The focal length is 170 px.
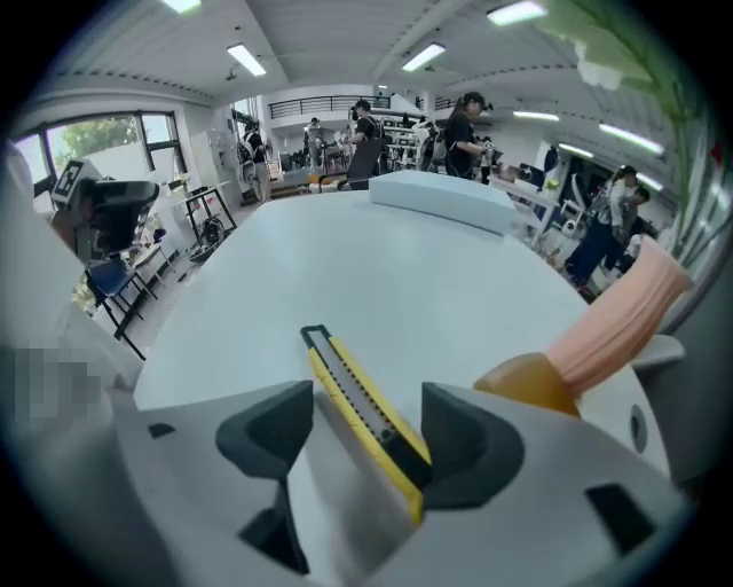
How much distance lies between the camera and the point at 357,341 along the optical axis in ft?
0.465

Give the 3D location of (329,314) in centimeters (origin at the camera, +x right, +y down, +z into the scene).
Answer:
(-3.7, 1.6, 16.2)

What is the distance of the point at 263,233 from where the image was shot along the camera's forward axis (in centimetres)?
30.9

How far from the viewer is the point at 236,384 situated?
110 millimetres

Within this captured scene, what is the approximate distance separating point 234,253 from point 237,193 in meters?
4.685

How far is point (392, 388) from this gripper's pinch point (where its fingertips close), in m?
0.027

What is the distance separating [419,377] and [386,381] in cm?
2.5

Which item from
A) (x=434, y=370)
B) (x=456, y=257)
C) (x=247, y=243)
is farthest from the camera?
(x=247, y=243)

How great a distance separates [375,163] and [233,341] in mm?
1657

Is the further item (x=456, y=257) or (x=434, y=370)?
(x=456, y=257)

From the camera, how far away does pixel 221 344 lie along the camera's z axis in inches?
5.31

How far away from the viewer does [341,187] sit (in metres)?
1.265

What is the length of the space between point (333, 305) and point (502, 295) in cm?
19.4

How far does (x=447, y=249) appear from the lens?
0.247 meters

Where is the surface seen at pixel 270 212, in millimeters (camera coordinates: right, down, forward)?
(-261, -229, 404)

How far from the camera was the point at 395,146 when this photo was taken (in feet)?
10.784

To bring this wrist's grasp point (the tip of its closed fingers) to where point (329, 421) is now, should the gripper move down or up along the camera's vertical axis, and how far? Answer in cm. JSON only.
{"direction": "down", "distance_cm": 2.8}

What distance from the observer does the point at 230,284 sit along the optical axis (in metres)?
0.198

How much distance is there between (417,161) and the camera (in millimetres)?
2866

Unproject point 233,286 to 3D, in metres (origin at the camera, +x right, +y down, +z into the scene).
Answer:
(-0.179, -0.015, 0.196)

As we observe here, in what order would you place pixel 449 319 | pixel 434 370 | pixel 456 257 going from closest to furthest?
1. pixel 434 370
2. pixel 449 319
3. pixel 456 257

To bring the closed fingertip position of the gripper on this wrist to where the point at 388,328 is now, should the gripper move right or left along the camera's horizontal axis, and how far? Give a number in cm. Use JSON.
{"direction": "right", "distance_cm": 2.5}

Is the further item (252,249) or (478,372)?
(252,249)

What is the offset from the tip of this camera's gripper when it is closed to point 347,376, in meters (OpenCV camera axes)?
(-0.007, 0.000, 0.004)

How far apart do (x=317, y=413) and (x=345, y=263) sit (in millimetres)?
172

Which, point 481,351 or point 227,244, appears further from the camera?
point 227,244

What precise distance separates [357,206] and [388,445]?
1.425ft
